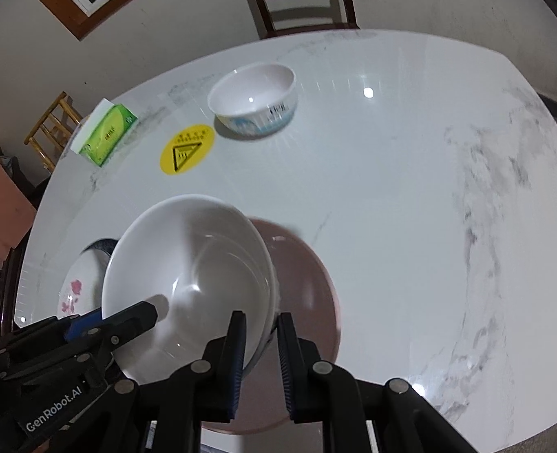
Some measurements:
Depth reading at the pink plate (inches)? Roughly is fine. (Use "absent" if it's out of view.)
The pink plate sits about 6 inches away.
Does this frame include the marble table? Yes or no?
Yes
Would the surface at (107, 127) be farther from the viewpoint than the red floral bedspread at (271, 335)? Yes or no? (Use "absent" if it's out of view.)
absent
